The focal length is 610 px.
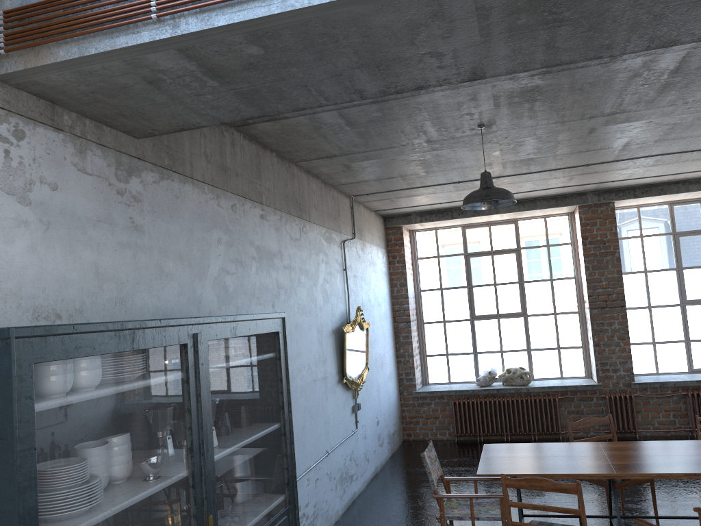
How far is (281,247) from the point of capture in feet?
19.3

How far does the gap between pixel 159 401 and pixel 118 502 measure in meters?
0.47

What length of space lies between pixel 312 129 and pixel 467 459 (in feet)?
18.7

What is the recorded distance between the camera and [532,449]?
18.1ft

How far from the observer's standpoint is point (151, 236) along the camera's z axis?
379cm

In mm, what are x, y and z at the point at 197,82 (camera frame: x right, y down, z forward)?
(-743, -875, 2946)

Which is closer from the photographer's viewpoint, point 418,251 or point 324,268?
point 324,268

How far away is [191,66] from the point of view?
2761mm

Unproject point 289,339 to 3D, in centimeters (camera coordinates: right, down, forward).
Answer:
(-59, 73, 584)

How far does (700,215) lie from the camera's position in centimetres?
1011

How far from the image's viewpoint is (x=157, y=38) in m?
2.48

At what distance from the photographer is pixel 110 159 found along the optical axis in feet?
11.4

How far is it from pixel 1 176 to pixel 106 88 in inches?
24.9

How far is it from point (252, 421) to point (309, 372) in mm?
2662

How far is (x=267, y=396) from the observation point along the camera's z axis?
152 inches

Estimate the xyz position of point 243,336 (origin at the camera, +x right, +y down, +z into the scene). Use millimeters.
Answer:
(-639, 439, 3623)

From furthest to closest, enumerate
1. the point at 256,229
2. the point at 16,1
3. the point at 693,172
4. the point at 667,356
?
the point at 667,356, the point at 693,172, the point at 256,229, the point at 16,1

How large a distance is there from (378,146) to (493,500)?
3.52 m

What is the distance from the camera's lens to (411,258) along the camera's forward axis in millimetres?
11202

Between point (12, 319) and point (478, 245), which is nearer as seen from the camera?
point (12, 319)

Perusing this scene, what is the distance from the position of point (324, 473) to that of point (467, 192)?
4.61 metres

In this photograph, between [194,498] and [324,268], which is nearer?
[194,498]

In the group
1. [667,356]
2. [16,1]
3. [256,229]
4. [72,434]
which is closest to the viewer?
[72,434]
